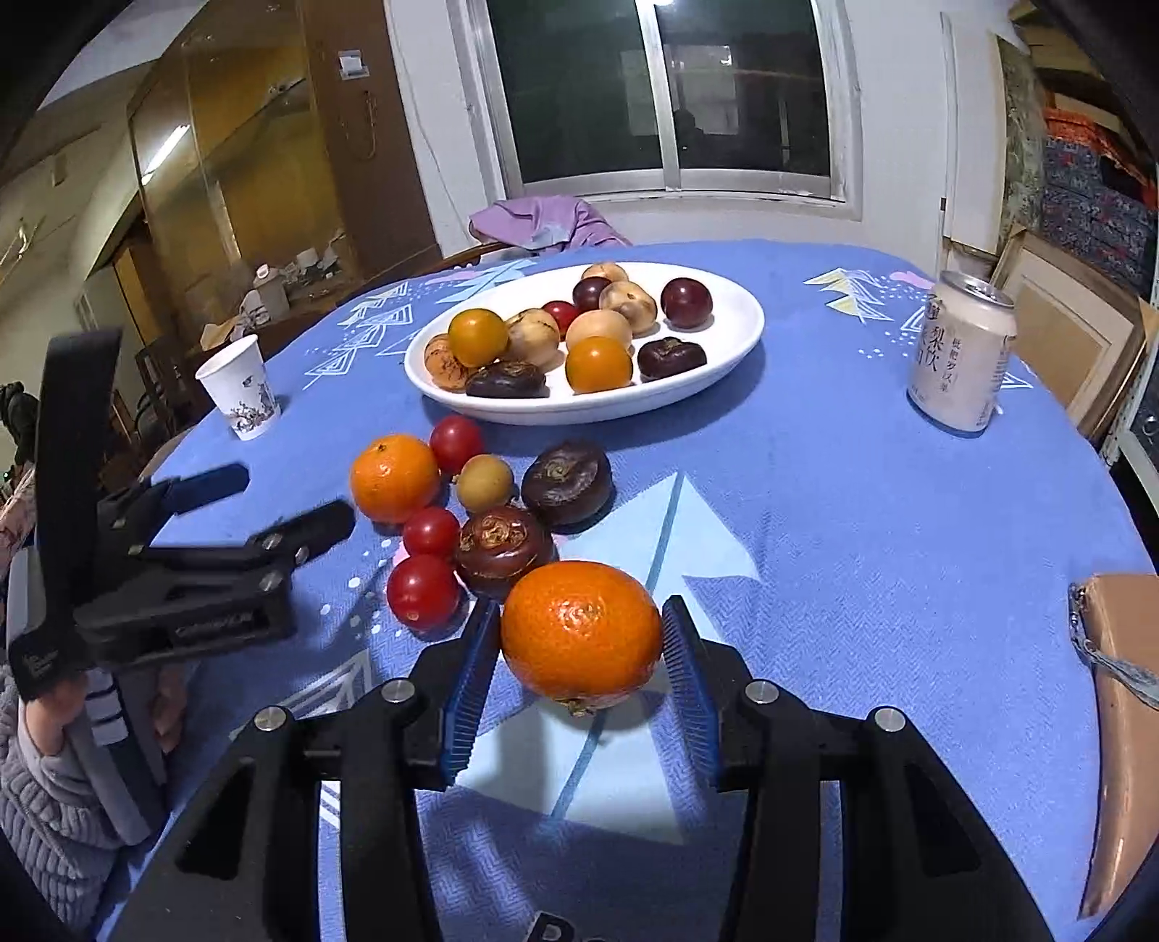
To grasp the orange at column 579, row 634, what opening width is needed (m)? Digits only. 0.043
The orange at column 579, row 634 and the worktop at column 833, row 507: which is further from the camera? worktop
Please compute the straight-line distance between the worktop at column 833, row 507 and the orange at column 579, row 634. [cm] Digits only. 14.6
